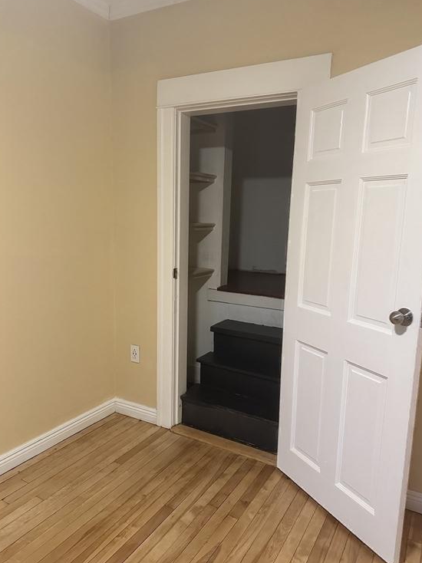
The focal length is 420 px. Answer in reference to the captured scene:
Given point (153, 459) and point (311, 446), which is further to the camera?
point (153, 459)

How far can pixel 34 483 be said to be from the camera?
83.7 inches

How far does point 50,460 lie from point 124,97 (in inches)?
85.3

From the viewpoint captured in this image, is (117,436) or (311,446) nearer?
(311,446)

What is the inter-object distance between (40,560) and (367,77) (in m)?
2.29

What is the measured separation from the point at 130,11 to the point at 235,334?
2.05 metres

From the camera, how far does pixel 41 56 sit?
218 cm

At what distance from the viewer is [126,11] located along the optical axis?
8.06ft

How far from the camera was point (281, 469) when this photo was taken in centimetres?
222

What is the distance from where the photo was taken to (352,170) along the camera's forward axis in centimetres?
173

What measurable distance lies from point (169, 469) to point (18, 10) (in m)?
2.44

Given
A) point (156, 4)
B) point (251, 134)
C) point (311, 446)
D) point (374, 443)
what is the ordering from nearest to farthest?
point (374, 443)
point (311, 446)
point (156, 4)
point (251, 134)

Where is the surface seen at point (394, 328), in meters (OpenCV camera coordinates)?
(0.69, 0.18, 1.58)

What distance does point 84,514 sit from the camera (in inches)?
75.4

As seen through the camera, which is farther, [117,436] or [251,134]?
[251,134]

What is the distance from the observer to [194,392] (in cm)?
279

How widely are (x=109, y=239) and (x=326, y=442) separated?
5.75 feet

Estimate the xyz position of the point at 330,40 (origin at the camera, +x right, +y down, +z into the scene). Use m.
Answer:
(0.55, -1.11, 1.94)

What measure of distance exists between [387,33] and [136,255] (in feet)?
5.77

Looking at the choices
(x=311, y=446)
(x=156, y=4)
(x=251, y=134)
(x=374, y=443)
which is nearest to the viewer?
(x=374, y=443)

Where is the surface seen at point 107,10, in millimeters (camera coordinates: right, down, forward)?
(-610, -1602, 2494)

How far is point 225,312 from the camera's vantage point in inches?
124

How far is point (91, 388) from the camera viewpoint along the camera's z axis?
2732 mm
